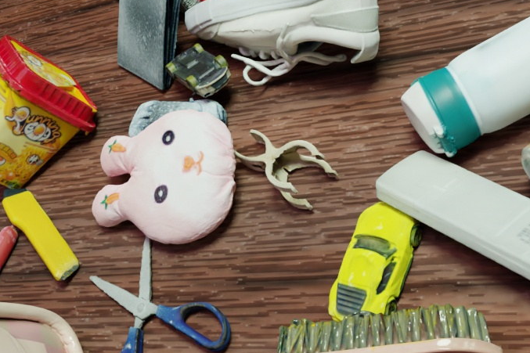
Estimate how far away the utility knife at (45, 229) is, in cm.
70.2
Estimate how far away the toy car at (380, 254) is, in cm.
52.5
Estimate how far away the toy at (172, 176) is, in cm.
64.5
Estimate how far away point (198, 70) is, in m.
0.686
